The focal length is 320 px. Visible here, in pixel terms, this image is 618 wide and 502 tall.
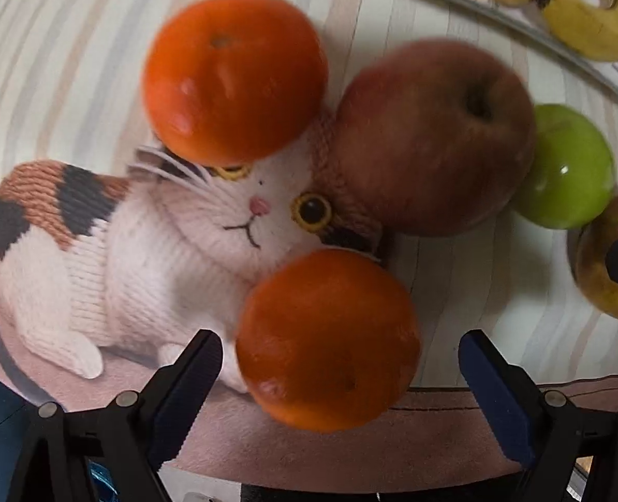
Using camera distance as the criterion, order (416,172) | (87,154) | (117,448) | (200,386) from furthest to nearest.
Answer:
(87,154) > (200,386) > (416,172) > (117,448)

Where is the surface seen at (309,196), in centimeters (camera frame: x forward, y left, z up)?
(12.6, 0.0, 2.2)

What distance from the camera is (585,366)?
13.8 centimetres

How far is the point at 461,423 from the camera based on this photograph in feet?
0.45

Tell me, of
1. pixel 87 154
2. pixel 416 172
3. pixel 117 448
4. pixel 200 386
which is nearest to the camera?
pixel 117 448

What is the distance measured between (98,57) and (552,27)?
237 mm

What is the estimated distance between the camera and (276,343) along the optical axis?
0.285ft

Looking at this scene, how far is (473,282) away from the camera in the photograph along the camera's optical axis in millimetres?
130

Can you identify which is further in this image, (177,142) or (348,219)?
(348,219)

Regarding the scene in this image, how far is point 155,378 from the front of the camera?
0.266 ft

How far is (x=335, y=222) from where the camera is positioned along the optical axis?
127 mm

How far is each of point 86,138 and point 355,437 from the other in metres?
0.20

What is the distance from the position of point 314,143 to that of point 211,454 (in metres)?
0.16

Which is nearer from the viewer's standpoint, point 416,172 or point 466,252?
point 416,172

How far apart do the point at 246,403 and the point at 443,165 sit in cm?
12.9

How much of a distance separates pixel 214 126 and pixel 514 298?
14.9 centimetres

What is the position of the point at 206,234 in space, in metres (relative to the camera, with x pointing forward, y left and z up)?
(0.126, 0.042, 0.007)

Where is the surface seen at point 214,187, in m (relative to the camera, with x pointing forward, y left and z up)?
(0.125, 0.039, 0.026)

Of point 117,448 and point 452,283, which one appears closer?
point 117,448

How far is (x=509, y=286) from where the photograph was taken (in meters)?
0.13

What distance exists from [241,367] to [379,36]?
0.484ft

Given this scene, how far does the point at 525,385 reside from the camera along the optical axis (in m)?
0.07

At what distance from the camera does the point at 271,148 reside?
0.318 ft
